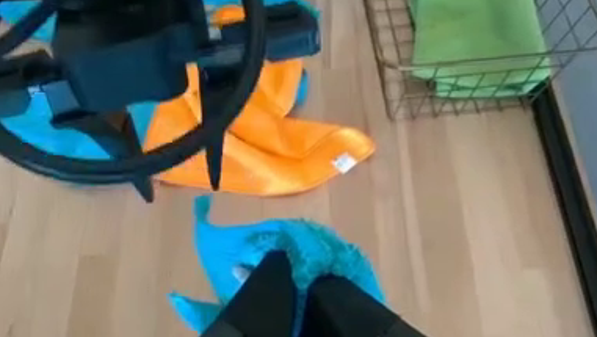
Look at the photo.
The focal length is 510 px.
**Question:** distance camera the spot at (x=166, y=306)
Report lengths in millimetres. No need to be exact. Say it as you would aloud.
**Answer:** five hundred twenty millimetres

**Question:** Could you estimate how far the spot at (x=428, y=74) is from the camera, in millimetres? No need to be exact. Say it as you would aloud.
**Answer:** six hundred twenty-one millimetres

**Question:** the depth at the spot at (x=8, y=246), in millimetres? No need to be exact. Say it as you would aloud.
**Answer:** five hundred fifty-four millimetres

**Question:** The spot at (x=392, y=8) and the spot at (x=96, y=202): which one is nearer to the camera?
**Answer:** the spot at (x=96, y=202)

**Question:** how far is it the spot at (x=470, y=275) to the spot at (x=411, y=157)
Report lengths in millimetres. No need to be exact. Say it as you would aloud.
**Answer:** one hundred forty-seven millimetres

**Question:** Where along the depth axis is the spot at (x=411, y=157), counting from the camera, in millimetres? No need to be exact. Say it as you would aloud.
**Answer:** six hundred two millimetres

